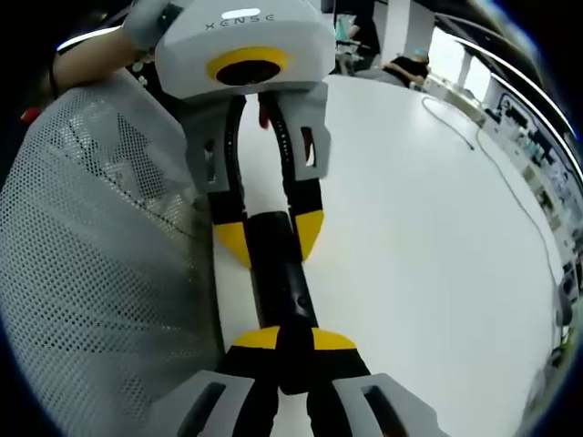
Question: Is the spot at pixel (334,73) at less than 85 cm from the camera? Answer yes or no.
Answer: No.

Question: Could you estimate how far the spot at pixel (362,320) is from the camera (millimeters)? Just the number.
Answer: 137

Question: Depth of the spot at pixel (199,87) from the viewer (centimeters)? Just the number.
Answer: 5.8

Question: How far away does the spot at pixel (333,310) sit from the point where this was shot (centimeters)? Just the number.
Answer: 14.2

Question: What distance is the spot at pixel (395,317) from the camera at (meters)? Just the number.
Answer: 0.137

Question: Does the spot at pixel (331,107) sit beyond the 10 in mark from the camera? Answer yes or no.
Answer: Yes.

